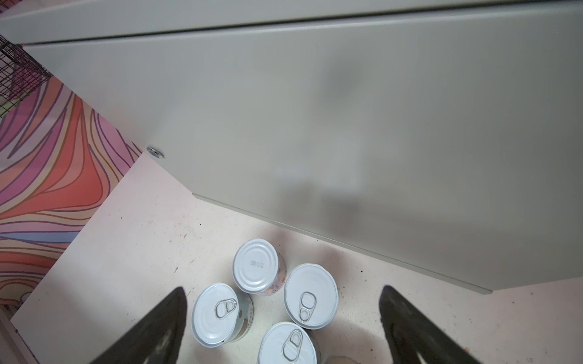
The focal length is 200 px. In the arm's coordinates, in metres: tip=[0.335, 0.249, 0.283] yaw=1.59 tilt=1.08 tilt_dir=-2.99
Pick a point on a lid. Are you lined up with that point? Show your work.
Lid: pixel (310, 291)
Where the gripper would land, going straight down: (315, 316)
Offset right in the picture ~ -0.004 m
Offset up in the picture ~ 0.027 m
Picture right, in the arm's axes = (cos(yaw), sin(yaw)) = (cos(1.59), sin(1.59)) = (-0.019, 1.000)
Picture up, in the arm's axes = (-sin(yaw), cos(yaw)) = (-1.000, -0.019)
Move = offset right * picture right + offset up * picture up = -0.004 * (-0.019, 1.000) + 0.027 * (-1.000, -0.019) = (-0.027, -0.005) m
Goal = tip + move = (0.335, 0.249) + (-0.027, -0.005) = (0.308, 0.244) m
Length of the move = sqrt((-0.027)**2 + (-0.005)**2) = 0.027 m
Lined up (within 0.02 m)? 0.027 >= 0.02, so no
